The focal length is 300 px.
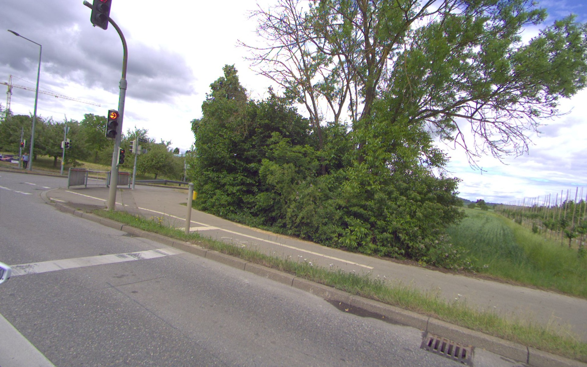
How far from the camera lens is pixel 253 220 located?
12.2m

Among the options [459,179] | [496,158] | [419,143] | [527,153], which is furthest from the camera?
[419,143]

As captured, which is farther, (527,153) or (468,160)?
(468,160)

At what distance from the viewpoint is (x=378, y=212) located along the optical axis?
33.6 ft

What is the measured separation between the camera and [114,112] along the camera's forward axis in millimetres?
9195

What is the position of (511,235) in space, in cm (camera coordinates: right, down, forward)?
(1574, 307, 2194)

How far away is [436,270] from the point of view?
8897 mm

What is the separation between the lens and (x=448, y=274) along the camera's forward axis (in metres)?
8.74

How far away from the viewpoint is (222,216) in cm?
1343

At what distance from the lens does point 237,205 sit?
1324 centimetres

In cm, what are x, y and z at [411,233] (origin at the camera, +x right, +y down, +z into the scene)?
(375, 130, 967)

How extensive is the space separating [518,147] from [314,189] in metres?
6.49

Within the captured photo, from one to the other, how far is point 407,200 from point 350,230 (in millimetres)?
2169

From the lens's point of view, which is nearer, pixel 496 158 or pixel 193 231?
pixel 193 231

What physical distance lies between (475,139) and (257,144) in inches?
340

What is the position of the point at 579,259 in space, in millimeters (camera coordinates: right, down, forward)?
(11450, 2607, 12140)

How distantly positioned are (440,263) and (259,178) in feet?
25.1

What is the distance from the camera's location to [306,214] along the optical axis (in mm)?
10295

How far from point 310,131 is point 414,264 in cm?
806

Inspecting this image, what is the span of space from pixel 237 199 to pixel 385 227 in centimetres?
631

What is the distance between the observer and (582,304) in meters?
7.50

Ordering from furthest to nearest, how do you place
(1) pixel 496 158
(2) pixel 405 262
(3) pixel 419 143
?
(3) pixel 419 143 > (1) pixel 496 158 > (2) pixel 405 262

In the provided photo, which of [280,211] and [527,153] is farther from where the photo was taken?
[280,211]
